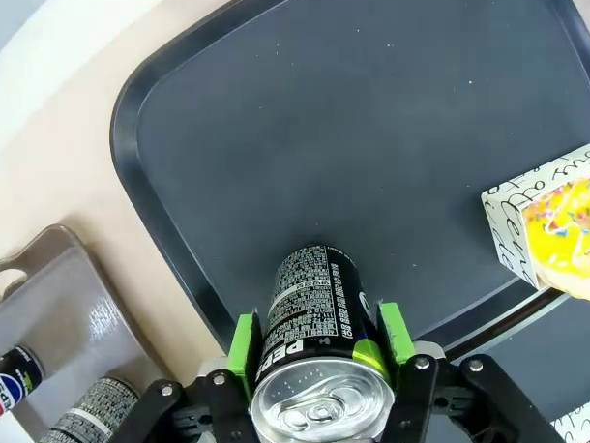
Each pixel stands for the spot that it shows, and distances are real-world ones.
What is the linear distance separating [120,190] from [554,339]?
36.1cm

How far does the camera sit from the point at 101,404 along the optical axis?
22.0cm

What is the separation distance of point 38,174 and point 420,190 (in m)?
0.293

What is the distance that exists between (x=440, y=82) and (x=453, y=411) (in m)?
0.182

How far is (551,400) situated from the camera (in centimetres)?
23.3

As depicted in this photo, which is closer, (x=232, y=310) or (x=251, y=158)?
(x=251, y=158)

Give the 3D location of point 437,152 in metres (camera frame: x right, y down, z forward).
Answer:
(0.089, -0.043, 0.203)

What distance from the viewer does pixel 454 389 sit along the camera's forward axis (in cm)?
9.9

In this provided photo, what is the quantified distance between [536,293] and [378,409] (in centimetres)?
18.1

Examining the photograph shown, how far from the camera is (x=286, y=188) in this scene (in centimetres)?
21.7

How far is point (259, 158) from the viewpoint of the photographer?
8.45 inches

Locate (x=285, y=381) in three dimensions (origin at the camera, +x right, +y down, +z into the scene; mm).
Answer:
(-3, 57, 116)

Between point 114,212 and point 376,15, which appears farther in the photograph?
point 114,212

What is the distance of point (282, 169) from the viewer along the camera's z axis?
215 mm

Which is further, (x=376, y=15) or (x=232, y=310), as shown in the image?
(x=232, y=310)

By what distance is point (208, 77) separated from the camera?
0.207m

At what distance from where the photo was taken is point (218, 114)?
211mm

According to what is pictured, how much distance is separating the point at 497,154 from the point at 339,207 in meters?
0.111

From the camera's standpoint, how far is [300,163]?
0.213 meters

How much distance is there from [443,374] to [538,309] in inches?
6.93

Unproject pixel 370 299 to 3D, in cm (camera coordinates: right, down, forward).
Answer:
(5.1, 5.2, 22.6)
